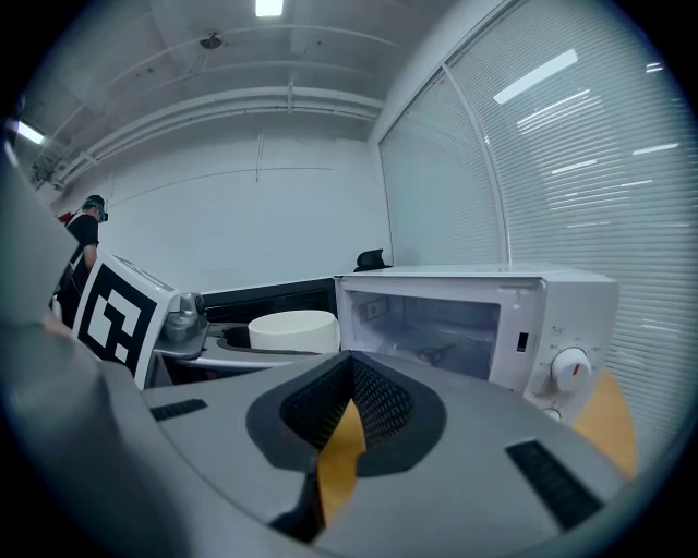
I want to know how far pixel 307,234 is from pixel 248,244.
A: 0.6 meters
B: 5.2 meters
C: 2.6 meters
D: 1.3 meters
A
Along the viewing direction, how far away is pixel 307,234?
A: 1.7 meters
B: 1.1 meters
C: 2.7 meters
A
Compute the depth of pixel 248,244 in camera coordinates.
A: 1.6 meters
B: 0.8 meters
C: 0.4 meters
A
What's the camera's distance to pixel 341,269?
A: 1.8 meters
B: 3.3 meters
A
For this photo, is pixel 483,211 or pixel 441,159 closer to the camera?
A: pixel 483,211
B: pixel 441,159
A
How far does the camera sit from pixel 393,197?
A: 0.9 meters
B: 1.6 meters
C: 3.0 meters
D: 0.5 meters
B
